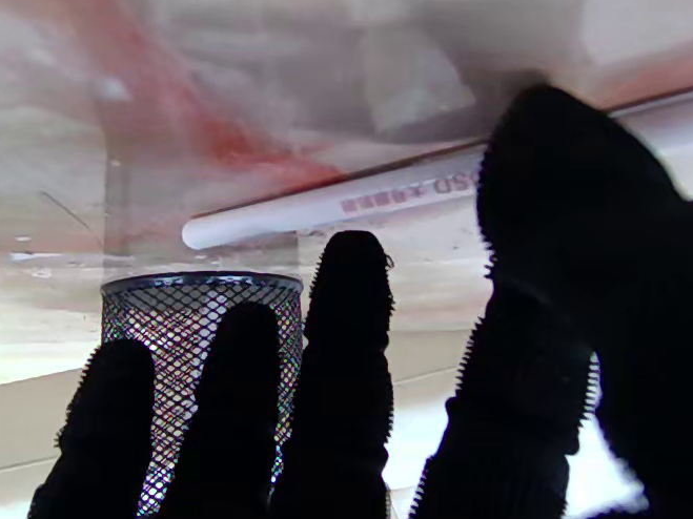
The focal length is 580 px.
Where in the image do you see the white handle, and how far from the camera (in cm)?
(335,205), 12.5 cm

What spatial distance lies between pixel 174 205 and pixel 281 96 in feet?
0.18

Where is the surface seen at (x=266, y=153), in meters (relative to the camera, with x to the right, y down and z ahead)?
(-0.014, -0.019, 0.100)

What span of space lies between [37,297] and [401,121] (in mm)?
195

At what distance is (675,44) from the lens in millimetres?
76

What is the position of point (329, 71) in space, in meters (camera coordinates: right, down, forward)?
(-0.002, -0.025, 0.075)

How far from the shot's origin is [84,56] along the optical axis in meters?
0.07

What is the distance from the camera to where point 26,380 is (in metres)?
0.41

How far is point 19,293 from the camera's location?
215mm

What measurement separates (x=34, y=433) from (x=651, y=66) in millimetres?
425

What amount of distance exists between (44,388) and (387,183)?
38.1 cm

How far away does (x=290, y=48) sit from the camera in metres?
0.07

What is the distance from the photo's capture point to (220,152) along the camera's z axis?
3.89 inches

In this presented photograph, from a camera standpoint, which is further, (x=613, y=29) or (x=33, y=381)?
(x=33, y=381)

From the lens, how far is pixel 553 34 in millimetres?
71

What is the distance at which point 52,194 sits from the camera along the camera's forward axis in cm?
11.2

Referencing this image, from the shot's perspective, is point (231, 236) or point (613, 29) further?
point (231, 236)

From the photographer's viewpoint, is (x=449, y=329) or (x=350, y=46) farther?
(x=449, y=329)
